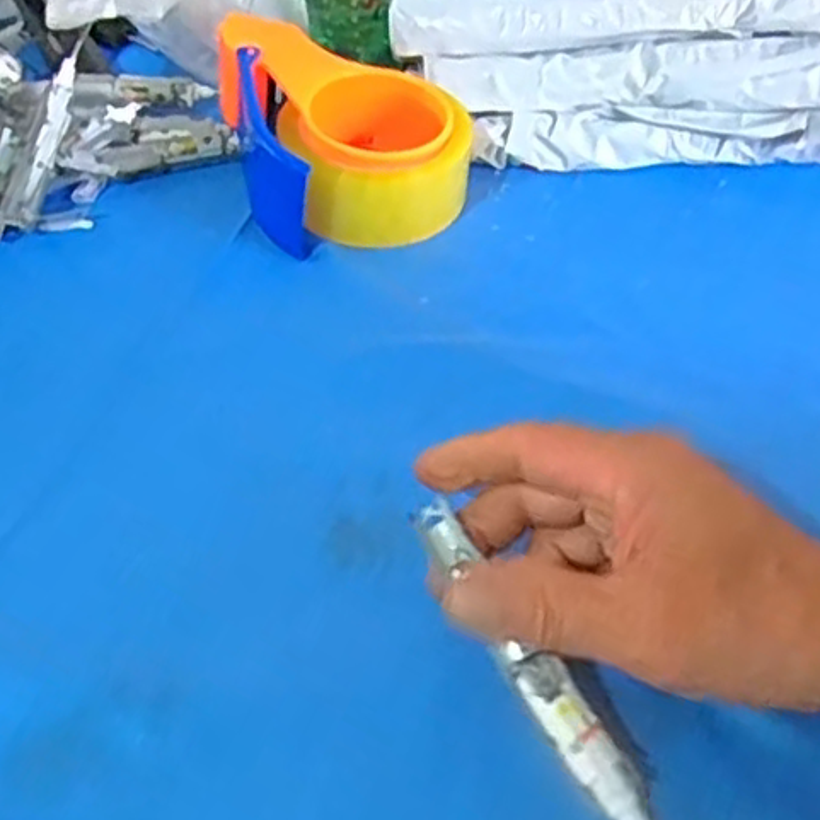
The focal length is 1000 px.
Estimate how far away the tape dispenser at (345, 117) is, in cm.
55.5
